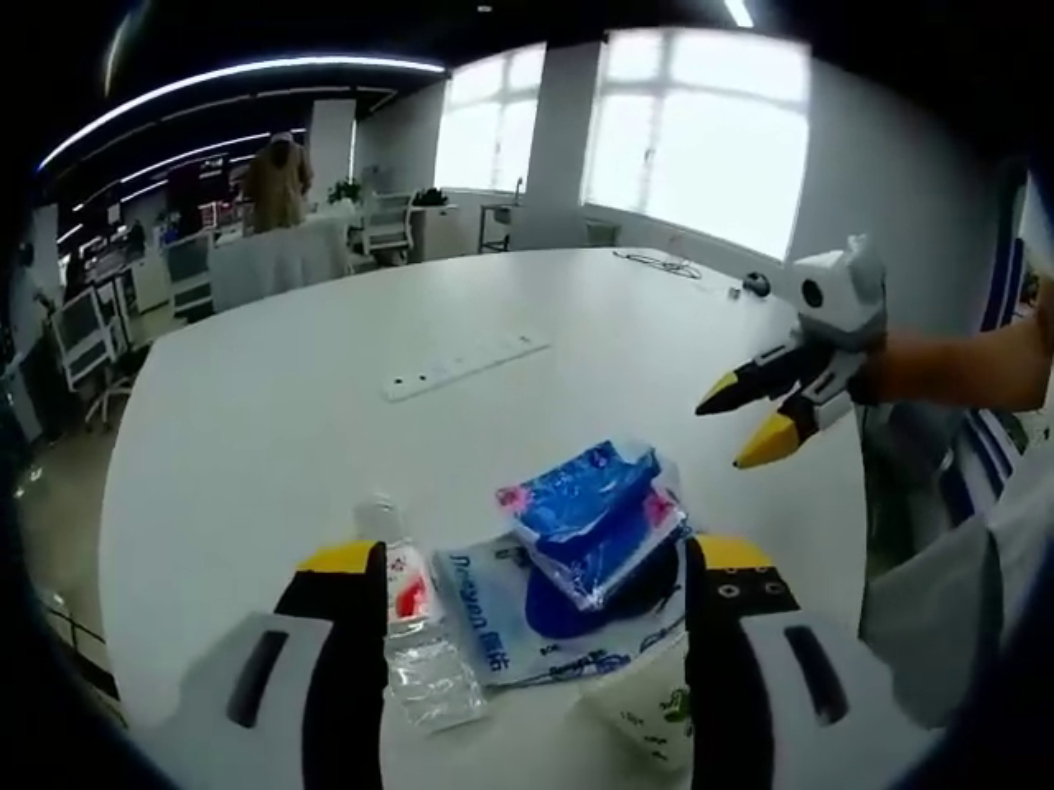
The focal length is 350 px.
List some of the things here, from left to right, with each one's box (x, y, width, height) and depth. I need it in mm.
1. green potted plant: [328, 179, 34, 25]; 2588 mm
2. office chair: [361, 193, 52, 70]; 2746 mm
3. white power strip: [382, 331, 166, 71]; 432 mm
4. green potted plant: [412, 188, 36, 19]; 2989 mm
5. white blue plastic package: [433, 533, 252, 153]; 211 mm
6. blue plastic packet: [497, 441, 190, 170]; 219 mm
7. black cable: [613, 250, 89, 30]; 1466 mm
8. black computer mouse: [743, 272, 28, 26]; 1359 mm

